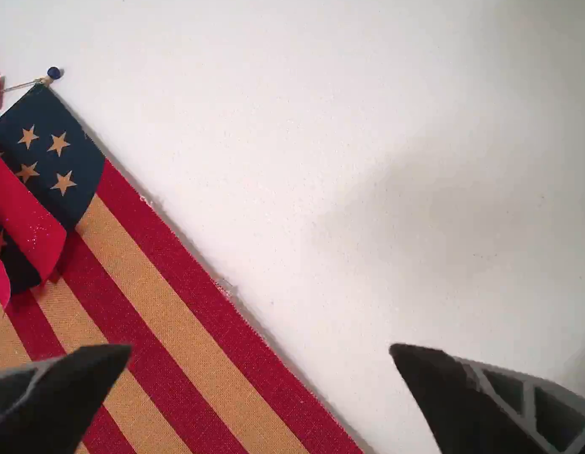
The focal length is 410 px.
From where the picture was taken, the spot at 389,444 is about 16 in away.
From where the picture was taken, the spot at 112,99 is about 23 in away.
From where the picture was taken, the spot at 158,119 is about 22 in away.
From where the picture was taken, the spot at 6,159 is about 22 in away.
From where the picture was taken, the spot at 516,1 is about 23 in away.
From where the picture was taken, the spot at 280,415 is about 17 in away.
